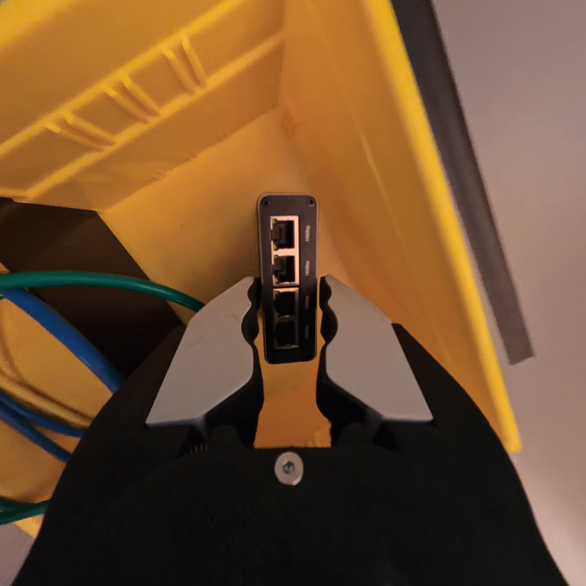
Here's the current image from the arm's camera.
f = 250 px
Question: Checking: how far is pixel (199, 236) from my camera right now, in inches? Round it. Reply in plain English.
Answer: Estimated at 7 inches.

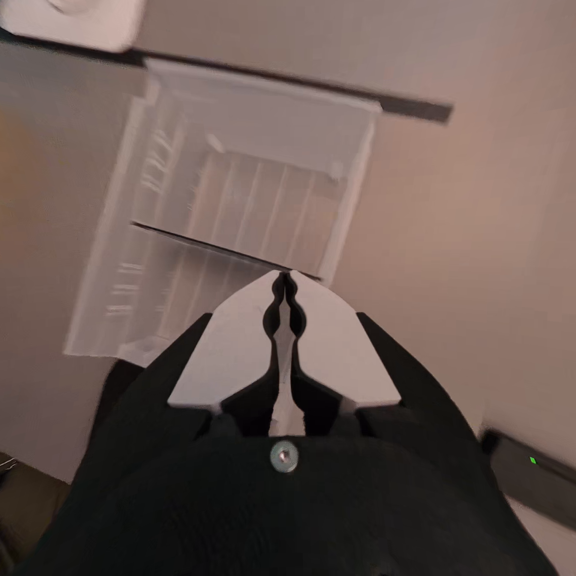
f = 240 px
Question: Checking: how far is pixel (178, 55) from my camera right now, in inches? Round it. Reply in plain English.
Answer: Estimated at 13 inches.

